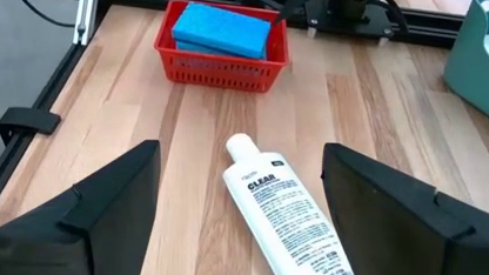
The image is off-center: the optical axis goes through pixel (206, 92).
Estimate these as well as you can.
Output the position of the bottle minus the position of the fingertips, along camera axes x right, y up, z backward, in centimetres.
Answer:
(5.9, -9.0, -20.1)
